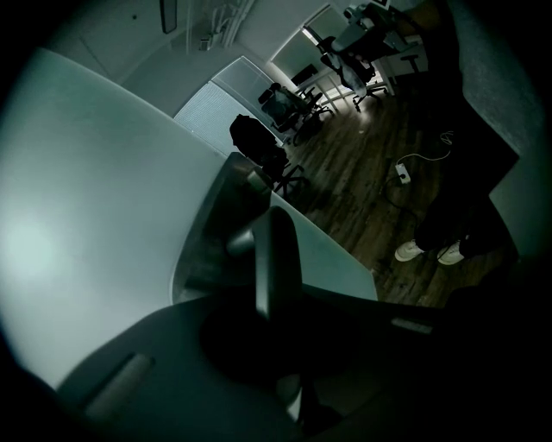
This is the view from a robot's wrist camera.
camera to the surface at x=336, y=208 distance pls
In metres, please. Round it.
I'd say 1.2 m.
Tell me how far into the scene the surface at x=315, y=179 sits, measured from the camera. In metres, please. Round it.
About 1.6 m.
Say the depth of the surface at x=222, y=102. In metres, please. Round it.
Depth: 2.0 m.
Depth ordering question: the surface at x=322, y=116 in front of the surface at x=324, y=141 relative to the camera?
Nope
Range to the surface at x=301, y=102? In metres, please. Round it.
1.9 m, roughly.
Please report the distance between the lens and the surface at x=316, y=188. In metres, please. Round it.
Roughly 1.5 m.
